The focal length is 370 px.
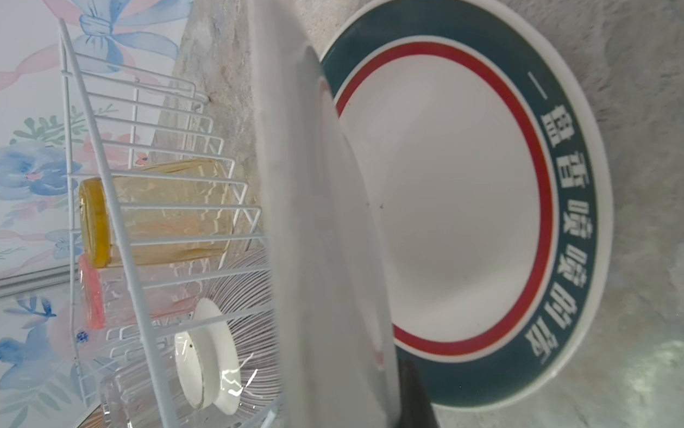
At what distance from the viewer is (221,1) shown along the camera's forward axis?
1.101 feet

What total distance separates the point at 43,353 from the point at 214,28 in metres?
0.841

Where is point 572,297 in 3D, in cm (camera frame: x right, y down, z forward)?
(7.8, 2.6, 12.0)

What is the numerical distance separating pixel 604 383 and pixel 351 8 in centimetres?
20.7

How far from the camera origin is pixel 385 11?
6.36 inches

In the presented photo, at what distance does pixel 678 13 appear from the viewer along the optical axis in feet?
0.316

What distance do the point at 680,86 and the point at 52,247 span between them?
1.008 meters

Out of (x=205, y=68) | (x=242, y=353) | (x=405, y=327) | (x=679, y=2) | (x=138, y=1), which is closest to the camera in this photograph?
(x=679, y=2)

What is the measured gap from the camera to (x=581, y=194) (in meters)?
0.113

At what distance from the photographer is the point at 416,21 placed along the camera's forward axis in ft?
0.500

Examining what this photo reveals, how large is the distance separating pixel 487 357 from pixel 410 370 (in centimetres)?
8.0

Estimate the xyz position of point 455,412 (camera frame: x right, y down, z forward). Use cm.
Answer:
(5.9, 9.3, 19.2)

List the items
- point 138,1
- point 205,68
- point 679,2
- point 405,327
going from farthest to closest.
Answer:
point 138,1, point 205,68, point 405,327, point 679,2

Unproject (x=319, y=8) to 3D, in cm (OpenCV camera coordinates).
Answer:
(-1.4, -12.5, 22.8)

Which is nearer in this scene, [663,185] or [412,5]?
[663,185]

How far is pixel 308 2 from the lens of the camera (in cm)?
23.6

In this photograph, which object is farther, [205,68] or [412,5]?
[205,68]

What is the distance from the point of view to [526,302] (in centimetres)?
13.8

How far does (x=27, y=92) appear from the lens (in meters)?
0.473

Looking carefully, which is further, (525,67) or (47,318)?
(47,318)

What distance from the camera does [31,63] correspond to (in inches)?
17.36

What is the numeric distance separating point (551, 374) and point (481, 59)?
0.368ft

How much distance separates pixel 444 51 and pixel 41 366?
40.74 inches
